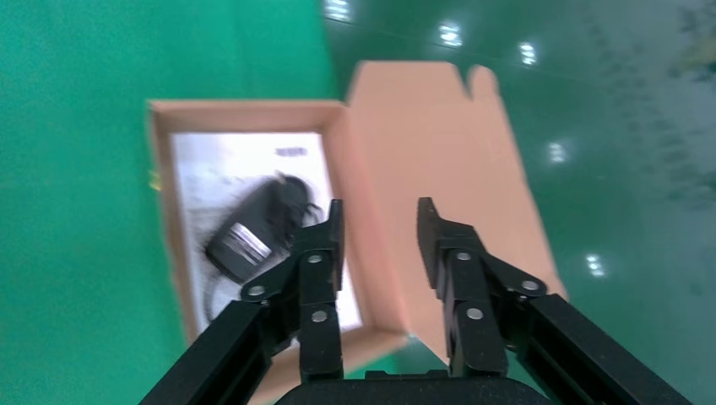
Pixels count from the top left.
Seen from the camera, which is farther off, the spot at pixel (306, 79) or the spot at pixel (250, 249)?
The spot at pixel (306, 79).
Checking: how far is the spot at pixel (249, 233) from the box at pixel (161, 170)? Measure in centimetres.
8.9 cm.
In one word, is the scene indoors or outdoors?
Indoors
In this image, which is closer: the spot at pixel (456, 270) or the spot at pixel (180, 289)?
The spot at pixel (456, 270).
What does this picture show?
A black two-fingered gripper is above an open cardboard box holding a black object and a printed white sheet, on a green surface.
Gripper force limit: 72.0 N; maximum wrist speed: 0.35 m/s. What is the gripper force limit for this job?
The gripper force limit is 72.0 N.
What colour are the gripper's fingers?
Black
